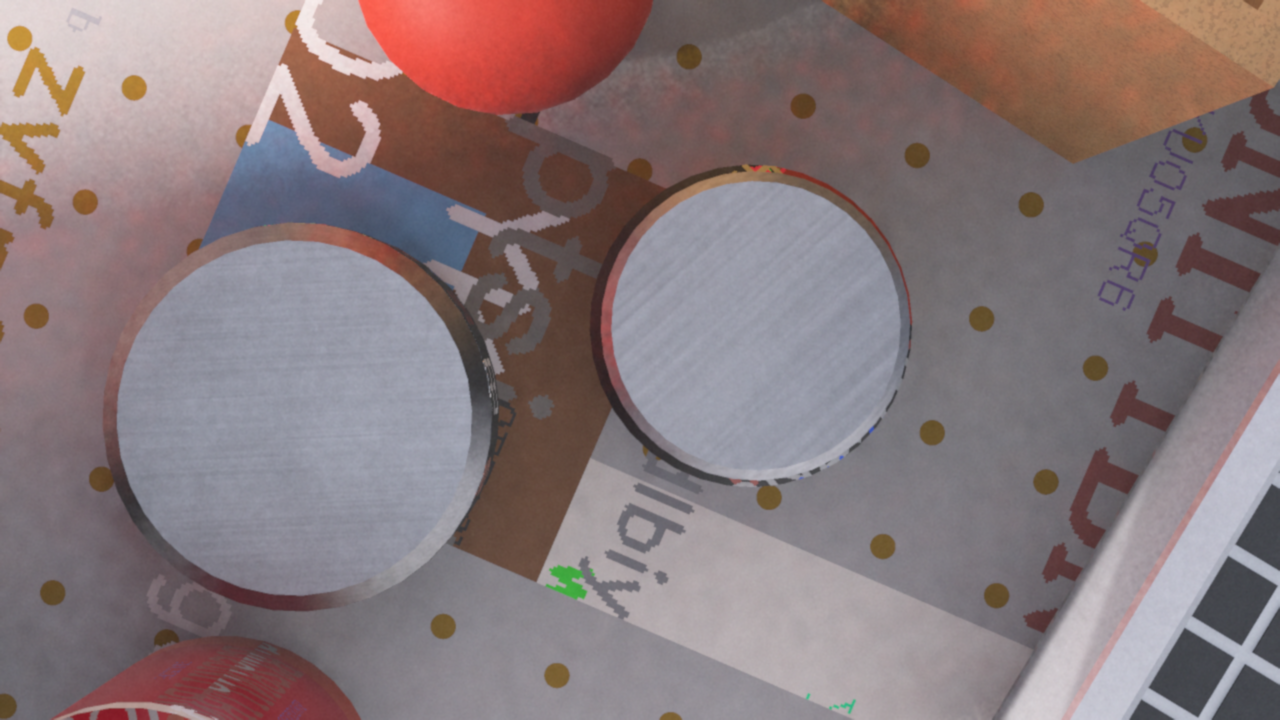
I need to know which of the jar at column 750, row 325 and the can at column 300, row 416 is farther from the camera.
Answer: can
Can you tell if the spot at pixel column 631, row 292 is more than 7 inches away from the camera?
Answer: yes
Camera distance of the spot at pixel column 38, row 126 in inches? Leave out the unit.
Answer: 21.1
